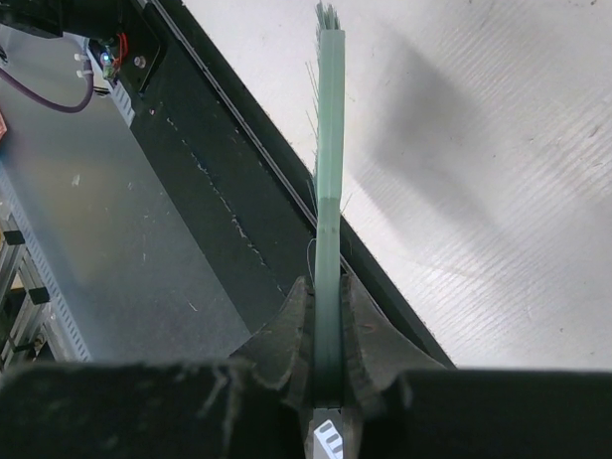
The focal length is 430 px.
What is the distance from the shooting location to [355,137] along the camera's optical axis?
13.35 inches

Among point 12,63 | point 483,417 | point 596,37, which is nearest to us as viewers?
point 483,417

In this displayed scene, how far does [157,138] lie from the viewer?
0.501m

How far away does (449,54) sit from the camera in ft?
0.942

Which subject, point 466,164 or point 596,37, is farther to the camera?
point 466,164

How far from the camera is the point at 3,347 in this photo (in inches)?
33.30

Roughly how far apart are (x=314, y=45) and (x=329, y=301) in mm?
293

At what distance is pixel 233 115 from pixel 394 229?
21.0 centimetres

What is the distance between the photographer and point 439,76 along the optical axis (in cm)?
29.2

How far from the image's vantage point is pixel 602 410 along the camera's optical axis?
0.030 m

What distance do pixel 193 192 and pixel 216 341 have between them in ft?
0.538

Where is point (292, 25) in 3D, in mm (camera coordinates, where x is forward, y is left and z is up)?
(368, 11, 174)

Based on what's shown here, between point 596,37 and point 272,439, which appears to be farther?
point 596,37

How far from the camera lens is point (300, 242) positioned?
1.273ft

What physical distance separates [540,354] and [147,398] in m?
0.294

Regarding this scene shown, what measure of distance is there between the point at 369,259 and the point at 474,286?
87 mm

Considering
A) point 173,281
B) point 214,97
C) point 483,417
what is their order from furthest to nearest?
point 173,281, point 214,97, point 483,417

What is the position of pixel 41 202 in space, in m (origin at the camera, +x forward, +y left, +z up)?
(0.720, 0.428, 0.044)

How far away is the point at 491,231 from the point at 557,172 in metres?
0.055

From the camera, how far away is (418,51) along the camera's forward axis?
0.985 feet

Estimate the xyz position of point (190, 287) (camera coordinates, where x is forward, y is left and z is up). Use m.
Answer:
(0.493, 0.130, -0.066)

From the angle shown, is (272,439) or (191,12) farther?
(191,12)

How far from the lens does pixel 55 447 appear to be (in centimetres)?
3.2
